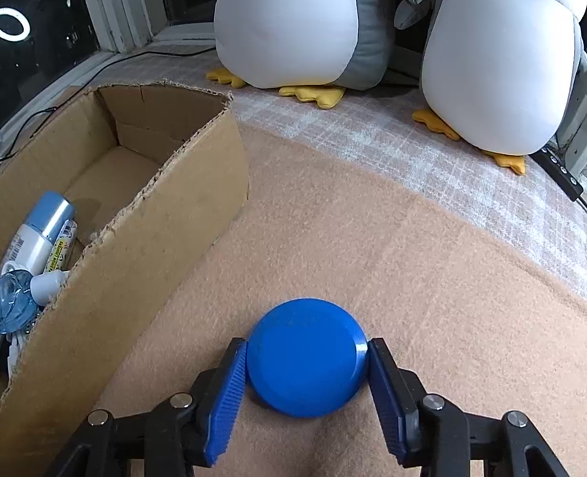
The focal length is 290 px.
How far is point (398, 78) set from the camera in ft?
0.855

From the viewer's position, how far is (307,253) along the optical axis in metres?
0.149

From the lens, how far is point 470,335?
118 millimetres

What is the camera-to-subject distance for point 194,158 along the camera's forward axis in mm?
105

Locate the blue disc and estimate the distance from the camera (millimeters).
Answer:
(306,356), 105 millimeters

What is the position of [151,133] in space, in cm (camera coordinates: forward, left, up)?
(17.8, 9.8, 7.5)

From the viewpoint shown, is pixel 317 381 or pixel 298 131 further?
pixel 298 131

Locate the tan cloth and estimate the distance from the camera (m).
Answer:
(424,272), 0.139 m

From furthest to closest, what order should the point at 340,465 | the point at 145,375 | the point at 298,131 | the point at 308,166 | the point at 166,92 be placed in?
1. the point at 298,131
2. the point at 308,166
3. the point at 166,92
4. the point at 145,375
5. the point at 340,465

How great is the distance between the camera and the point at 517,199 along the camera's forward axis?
16.9 centimetres

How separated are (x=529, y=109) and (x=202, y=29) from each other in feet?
1.536

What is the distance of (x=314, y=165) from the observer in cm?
18.4

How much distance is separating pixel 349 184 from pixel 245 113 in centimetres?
11.8

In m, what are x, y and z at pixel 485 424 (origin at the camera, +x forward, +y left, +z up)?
(0.059, -0.056, -0.053)

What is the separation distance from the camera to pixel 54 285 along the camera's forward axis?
0.108 metres

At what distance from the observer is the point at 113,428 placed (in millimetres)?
58

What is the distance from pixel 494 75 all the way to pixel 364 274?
15.9 centimetres

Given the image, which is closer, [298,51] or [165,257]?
[165,257]

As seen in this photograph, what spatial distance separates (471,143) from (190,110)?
19.9 centimetres
